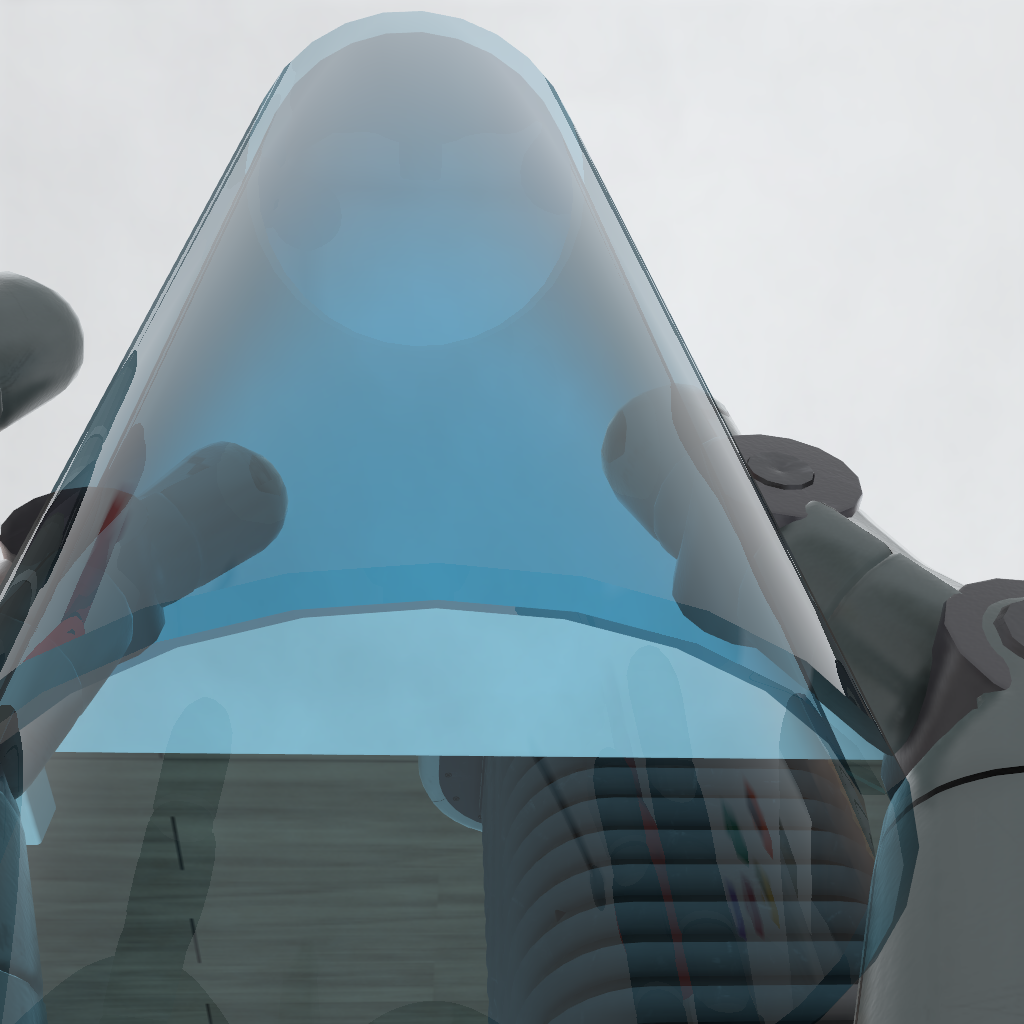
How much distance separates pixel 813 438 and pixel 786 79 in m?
0.129

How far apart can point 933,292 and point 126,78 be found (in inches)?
10.59

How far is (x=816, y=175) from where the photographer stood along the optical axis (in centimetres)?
30.6

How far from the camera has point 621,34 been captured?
0.920ft

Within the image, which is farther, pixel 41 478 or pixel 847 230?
pixel 41 478

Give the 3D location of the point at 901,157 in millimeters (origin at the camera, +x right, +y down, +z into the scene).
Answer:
(124, -113, 304)

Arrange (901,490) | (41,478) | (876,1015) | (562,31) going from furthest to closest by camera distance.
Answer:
(901,490)
(41,478)
(562,31)
(876,1015)

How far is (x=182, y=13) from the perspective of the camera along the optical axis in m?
0.271

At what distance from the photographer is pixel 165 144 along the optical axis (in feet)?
0.953

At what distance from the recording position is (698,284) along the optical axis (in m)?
0.324

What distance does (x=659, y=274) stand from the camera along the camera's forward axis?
32.1 cm

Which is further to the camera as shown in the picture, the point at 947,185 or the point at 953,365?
the point at 953,365

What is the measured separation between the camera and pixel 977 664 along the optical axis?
0.080 meters

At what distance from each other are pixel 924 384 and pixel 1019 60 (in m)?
0.109

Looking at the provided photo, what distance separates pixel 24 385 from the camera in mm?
108

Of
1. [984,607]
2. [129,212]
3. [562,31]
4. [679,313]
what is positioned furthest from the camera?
[679,313]

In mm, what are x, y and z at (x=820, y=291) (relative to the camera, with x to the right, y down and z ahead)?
(106, -76, 328)

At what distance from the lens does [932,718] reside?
0.085 meters

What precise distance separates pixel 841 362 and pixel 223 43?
22.8cm

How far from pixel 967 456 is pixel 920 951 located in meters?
0.345

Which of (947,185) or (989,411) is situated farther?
(989,411)

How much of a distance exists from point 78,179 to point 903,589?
28.8 centimetres

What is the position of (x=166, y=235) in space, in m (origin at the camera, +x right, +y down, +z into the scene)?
(-0.111, -0.089, 0.305)
